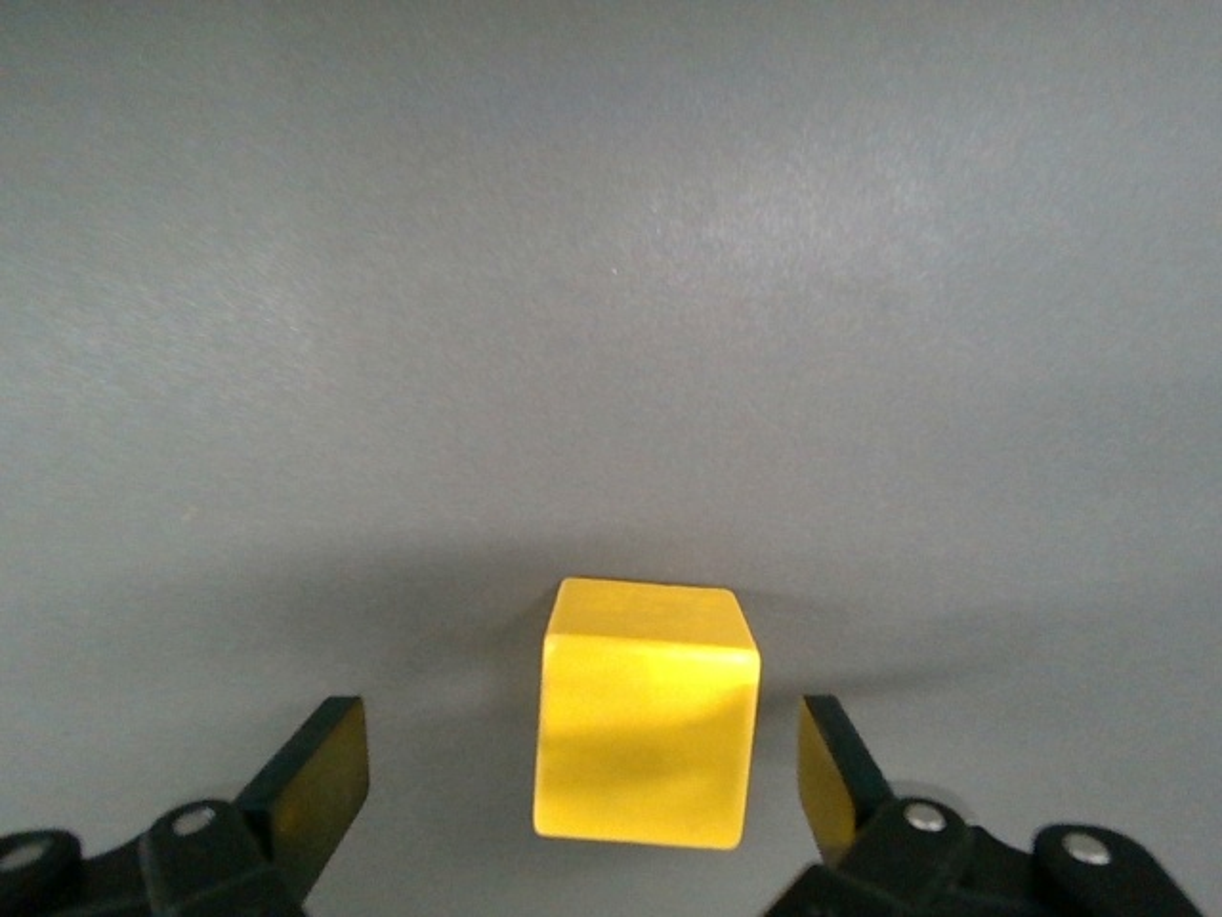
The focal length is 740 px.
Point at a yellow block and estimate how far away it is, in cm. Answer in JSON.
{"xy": [652, 667], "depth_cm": 16.7}
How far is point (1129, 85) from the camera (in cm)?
20.1
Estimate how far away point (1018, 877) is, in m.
0.099
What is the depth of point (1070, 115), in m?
0.202
